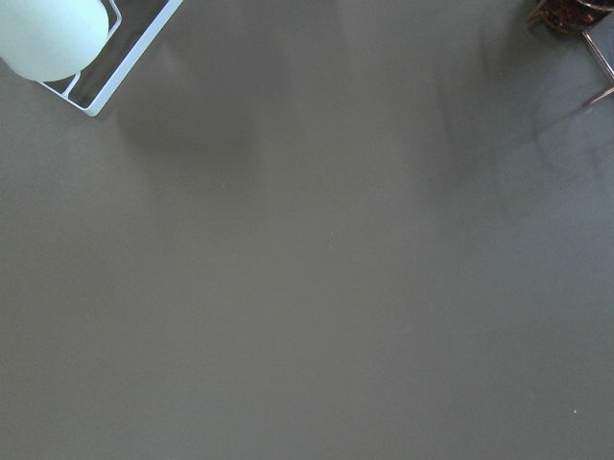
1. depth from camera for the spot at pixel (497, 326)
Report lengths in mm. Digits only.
360
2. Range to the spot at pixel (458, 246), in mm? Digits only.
369
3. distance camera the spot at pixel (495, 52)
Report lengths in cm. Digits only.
39.2
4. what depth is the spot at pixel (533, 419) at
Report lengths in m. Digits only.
0.351
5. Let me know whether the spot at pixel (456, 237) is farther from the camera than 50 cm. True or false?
False.
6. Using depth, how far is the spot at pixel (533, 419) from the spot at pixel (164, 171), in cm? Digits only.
36.0
